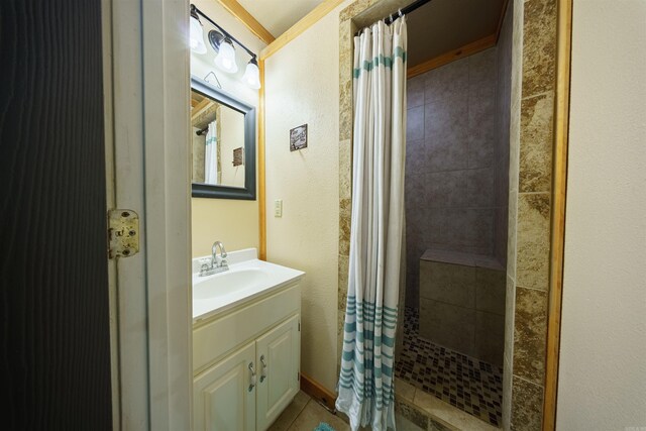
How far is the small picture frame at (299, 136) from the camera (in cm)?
129.6
